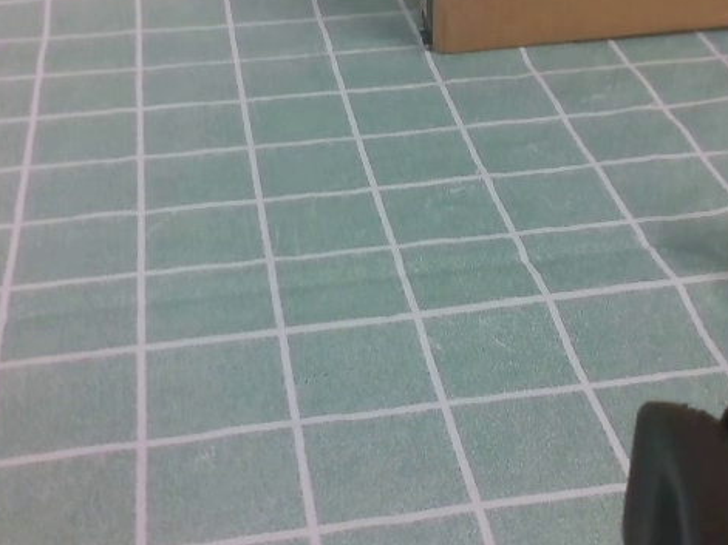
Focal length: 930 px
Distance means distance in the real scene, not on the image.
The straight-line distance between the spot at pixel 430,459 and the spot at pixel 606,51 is 27.9 centimetres.
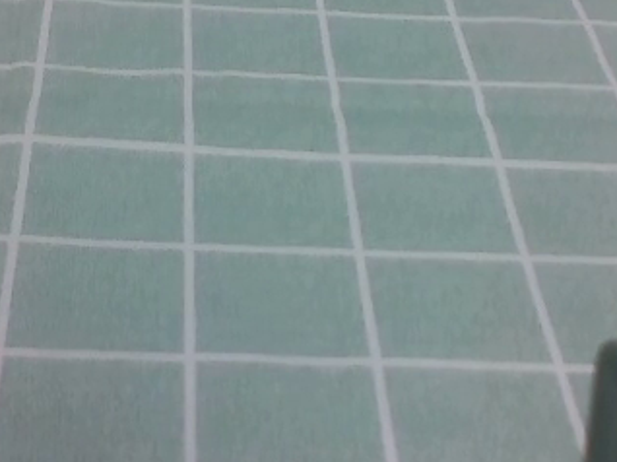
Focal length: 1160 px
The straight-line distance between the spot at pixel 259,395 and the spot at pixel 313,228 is 6.9 centimetres.
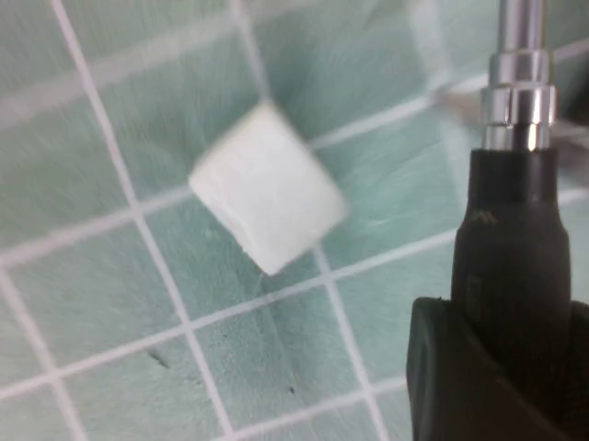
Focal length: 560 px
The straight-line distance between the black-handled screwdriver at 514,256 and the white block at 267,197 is 6.0 centimetres.
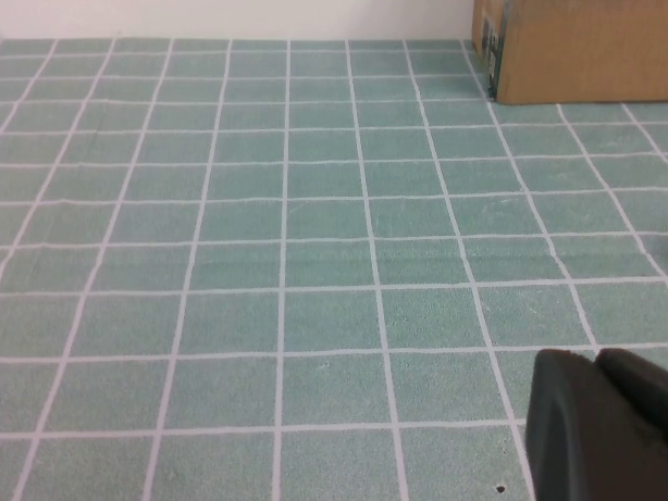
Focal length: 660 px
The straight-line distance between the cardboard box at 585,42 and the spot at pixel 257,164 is 23.4 centimetres.
